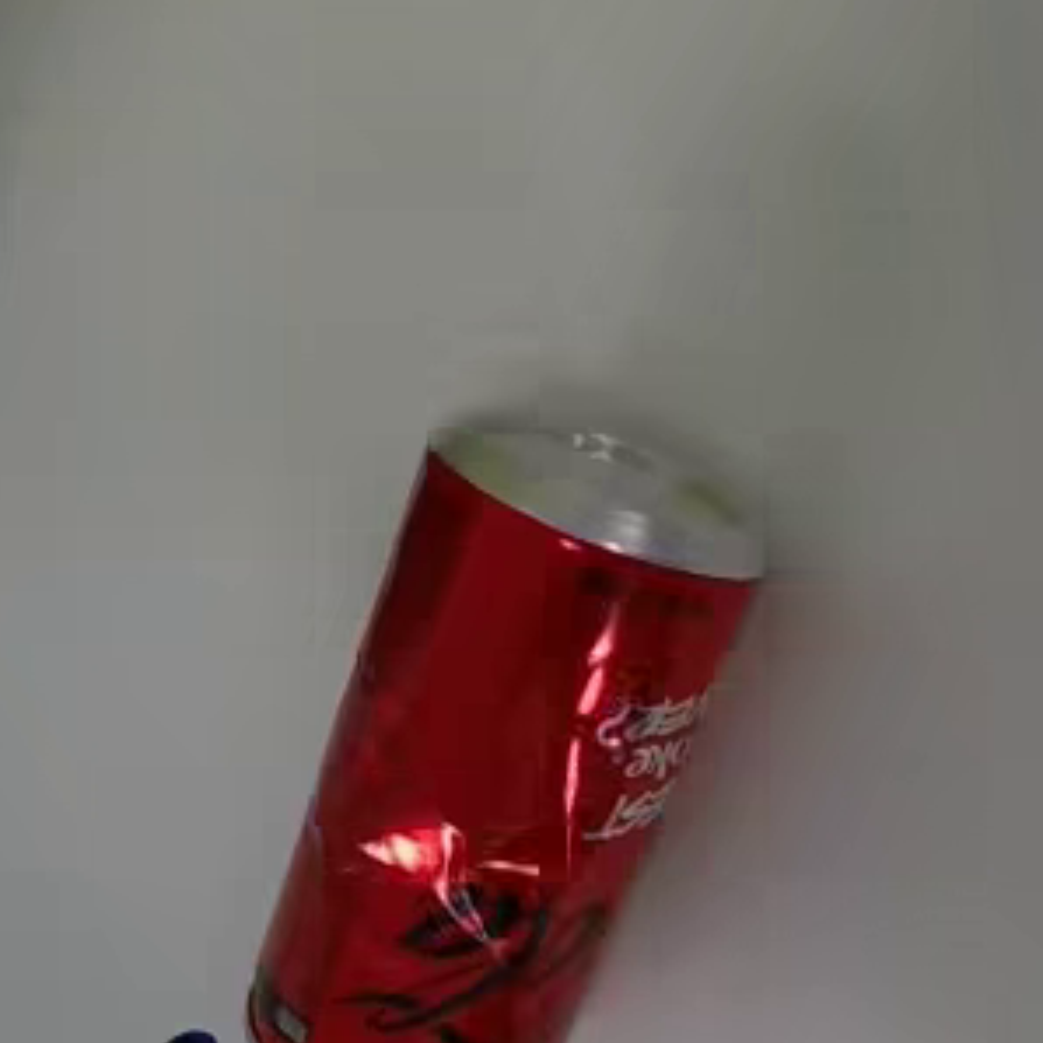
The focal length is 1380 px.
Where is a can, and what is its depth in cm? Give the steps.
Location: (516, 792)
Opposite edges: (338, 718), (651, 840)
Size in pixels = √((651 - 338)² + (840 - 718)²) = 336 px
Real size ≈ 4.9 cm
Depth = focal length · real size / size in pixels = 1380 · 4.9 / 336 = 20.1 cm
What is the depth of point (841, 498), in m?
0.213
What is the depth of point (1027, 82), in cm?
19.4
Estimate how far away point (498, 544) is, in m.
0.181
